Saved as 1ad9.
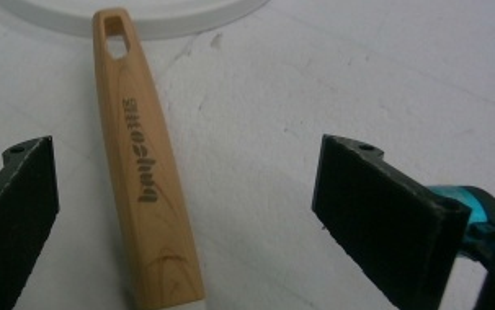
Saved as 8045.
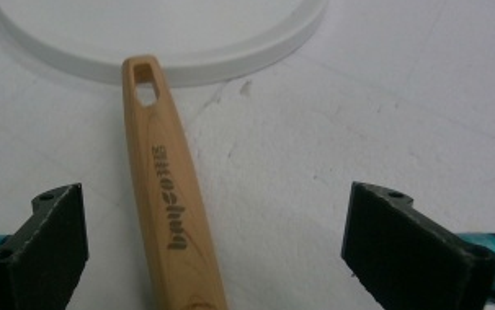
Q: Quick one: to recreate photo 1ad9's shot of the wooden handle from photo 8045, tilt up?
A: no
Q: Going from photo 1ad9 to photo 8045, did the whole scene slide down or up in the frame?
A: down
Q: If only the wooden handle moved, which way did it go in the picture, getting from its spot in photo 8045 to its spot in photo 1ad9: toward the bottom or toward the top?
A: toward the top
